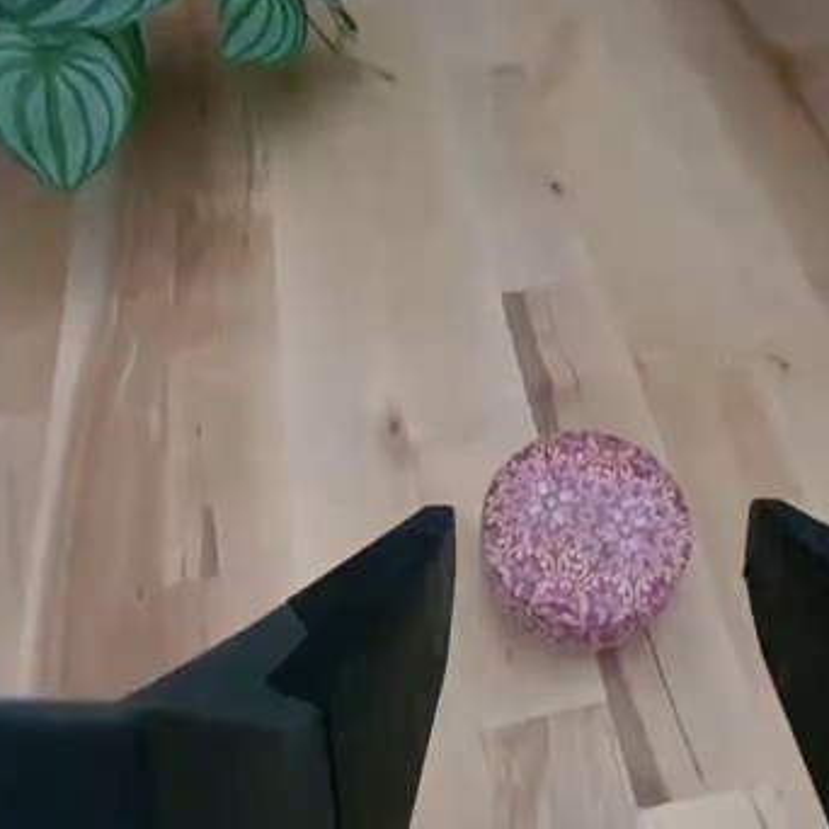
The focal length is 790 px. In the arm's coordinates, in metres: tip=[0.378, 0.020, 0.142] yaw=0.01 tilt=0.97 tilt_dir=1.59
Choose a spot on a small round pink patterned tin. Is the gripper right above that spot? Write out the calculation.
Small round pink patterned tin: at (585, 534)
Where the gripper would land: (570, 751)
Offset right in the picture ≈ 0.005 m
Offset up in the picture ≈ 0.051 m
Picture right, in the arm's axes = (cos(yaw), sin(yaw)) = (cos(0.01), sin(0.01)) = (1.000, 0.010)
Picture up, in the arm's axes = (-sin(yaw), cos(yaw)) = (-0.010, 1.000)
Move = offset right × picture right + offset up × picture up = 0.005 × (1.000, 0.010) + 0.051 × (-0.010, 1.000) = (0.004, 0.051) m
New position = tip + move = (0.378, 0.020) + (0.004, 0.051) = (0.382, 0.071) m
Distance to move = √(0.004² + 0.051²) = 0.051 m
Lined up (within 0.02 m)? 0.051 ≥ 0.02, so no
